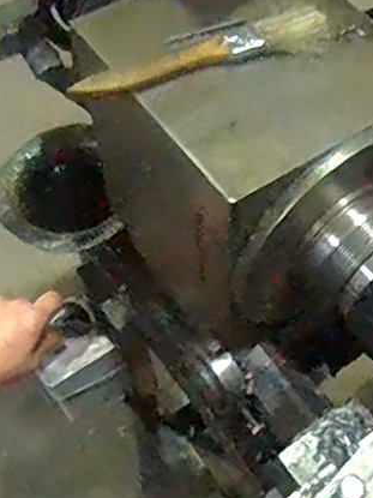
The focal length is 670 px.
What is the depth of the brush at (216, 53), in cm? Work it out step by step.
Edge pixels: (68, 88), (333, 32)
Real size across the view ≈ 15.6 cm
Size in pixels = √((333 - 68)² + (88 - 32)²) = 271 px
Depth = focal length × real size / size in pixels = 670 × 15.6 / 271 = 38.6 cm
